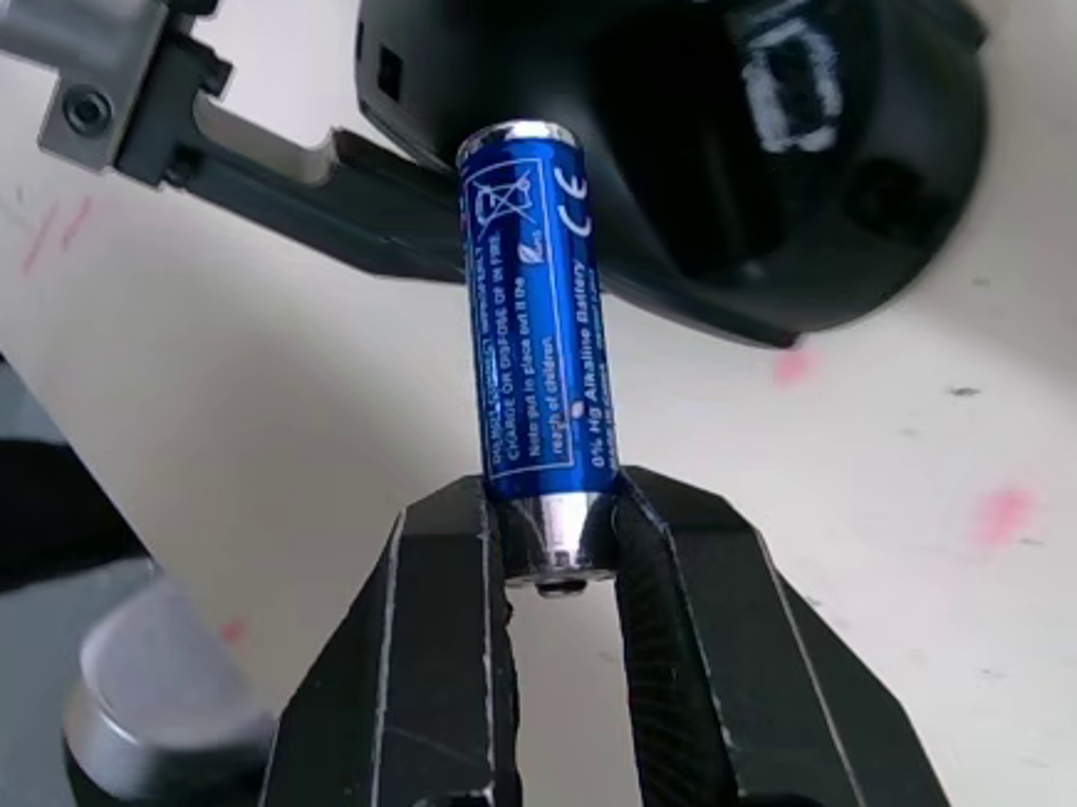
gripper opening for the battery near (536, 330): 1.4 centimeters
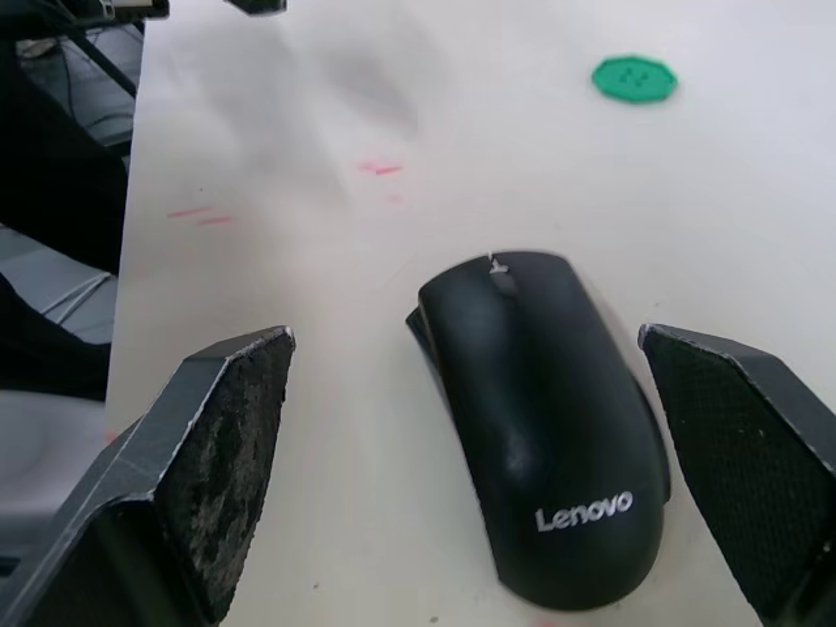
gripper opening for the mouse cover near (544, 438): 6.2 centimeters
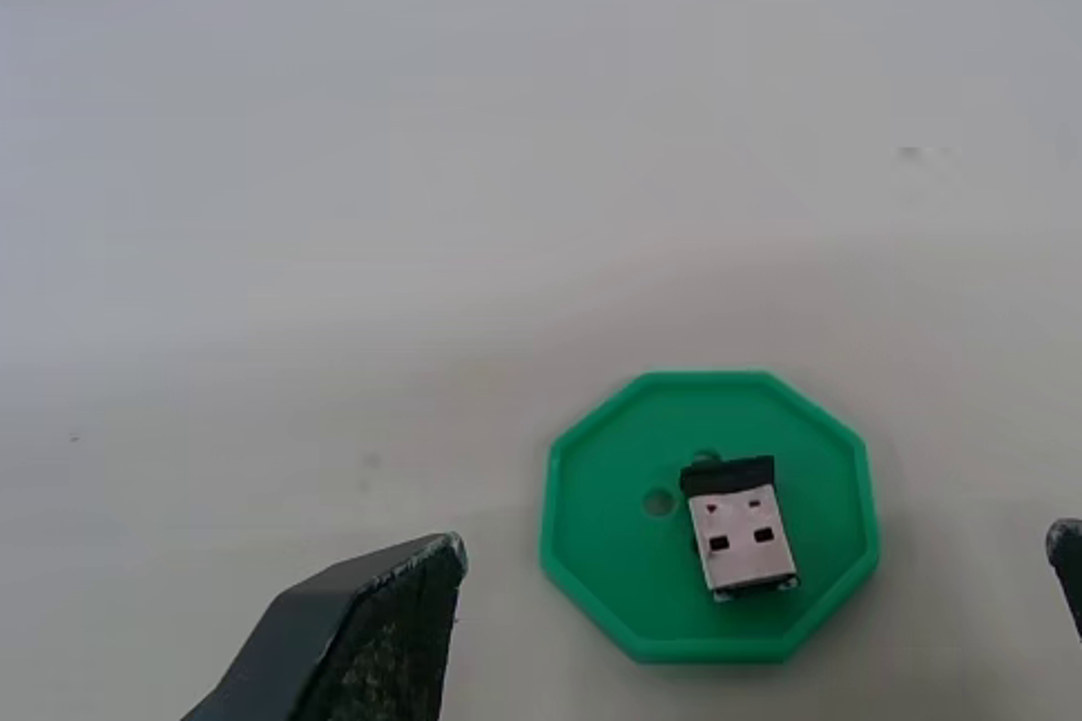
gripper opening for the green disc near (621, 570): 4.6 centimeters
